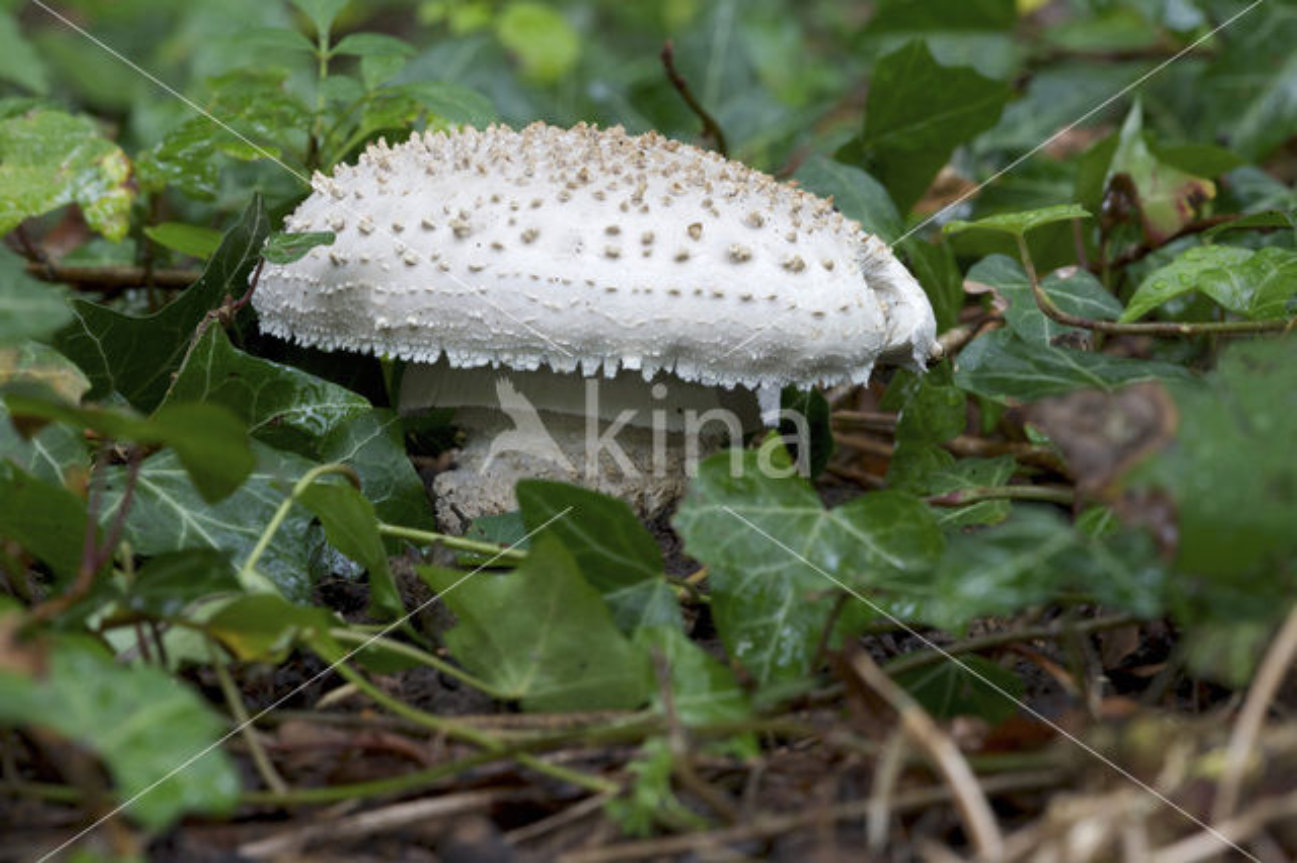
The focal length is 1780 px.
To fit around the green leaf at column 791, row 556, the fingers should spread 1.6 in.
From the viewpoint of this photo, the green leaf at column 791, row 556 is 11.4 in away.
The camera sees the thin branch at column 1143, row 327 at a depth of 13.9 in.
